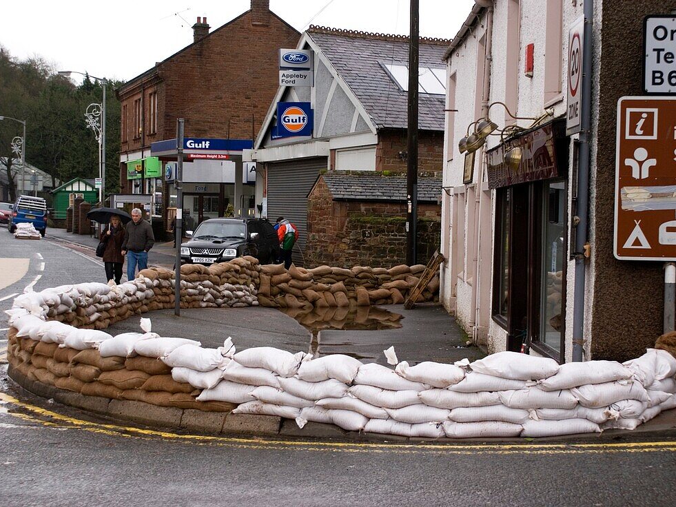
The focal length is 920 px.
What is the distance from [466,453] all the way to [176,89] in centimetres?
4553

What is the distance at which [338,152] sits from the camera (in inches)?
1227

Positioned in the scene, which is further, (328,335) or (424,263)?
(424,263)

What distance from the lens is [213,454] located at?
6.81 metres

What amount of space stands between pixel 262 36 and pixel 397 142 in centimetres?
2540

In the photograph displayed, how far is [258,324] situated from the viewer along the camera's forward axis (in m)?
16.1

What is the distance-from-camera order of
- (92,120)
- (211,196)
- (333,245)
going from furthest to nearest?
(92,120)
(211,196)
(333,245)

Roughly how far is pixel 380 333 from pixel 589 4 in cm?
833

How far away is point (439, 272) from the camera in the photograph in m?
20.8

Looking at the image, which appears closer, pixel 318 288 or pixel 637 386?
pixel 637 386

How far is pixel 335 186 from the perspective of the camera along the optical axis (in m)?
24.9

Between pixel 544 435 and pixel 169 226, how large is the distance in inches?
1612

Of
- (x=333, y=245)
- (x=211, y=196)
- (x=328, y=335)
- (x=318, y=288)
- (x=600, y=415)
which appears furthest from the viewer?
(x=211, y=196)

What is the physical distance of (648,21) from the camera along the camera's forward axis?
809 centimetres

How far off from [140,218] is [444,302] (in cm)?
660

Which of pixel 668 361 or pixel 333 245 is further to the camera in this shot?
pixel 333 245

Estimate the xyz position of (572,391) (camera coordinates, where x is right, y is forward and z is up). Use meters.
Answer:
(1.81, 7.11, -1.07)

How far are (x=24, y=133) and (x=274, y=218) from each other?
129ft

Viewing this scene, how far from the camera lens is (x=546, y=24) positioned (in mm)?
9955

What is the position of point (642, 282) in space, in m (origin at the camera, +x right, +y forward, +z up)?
(2.75, 8.28, -0.26)

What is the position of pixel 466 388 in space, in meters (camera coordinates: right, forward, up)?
(1.00, 7.12, -1.04)

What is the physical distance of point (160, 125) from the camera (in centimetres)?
5090

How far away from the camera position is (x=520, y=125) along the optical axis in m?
11.4
